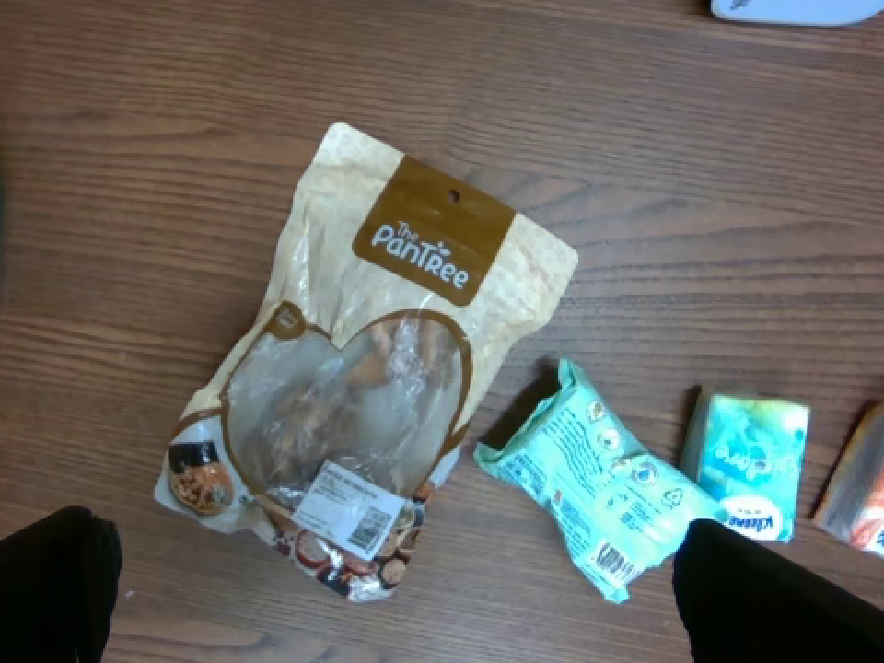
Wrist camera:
Q: Depth to the tan Pantree snack bag, please.
[A] 12.0 in [B] 7.0 in
A: A
Q: More than 10 in wide: is that true of the tan Pantree snack bag?
[A] No [B] Yes
A: A
Q: How long is the tan Pantree snack bag in actual size?
[A] 8.5 in [B] 31.0 in [C] 16.2 in
A: A
Q: What's the depth of the teal packet at pixel (x=746, y=433) in this frame?
[A] 11.9 in [B] 41.3 in [C] 22.2 in
A: A
